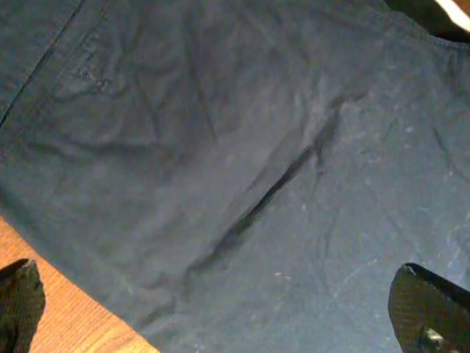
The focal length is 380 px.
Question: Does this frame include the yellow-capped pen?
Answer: No.

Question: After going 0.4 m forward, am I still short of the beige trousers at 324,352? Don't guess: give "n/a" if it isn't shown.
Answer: n/a

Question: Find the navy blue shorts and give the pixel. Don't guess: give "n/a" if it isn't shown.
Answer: 231,120

